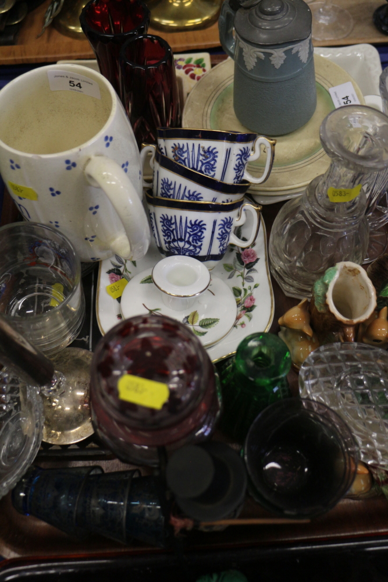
How much distance separates the camera from the square floral dish at x=228, y=269?
~69.7 cm.
How much distance separates the camera from the ceramic plate with green band at x=290, y=145?
~74.4 cm.
How much distance separates the camera from the blue and white teacup at x=217, y=152?
~62.8 cm.
How much distance separates the camera from the small glass dish at x=299, y=458?
~54.6 cm.
How much distance separates the camera from the cranberry glass jar at x=162, y=367?
~45.4 cm.
How much distance separates the camera from the surface at x=264, y=80?
~68.2 cm.
In terms of distance to the camera, which is greater: the surface at x=383, y=265 or the surface at x=110, y=497?
The surface at x=383, y=265.
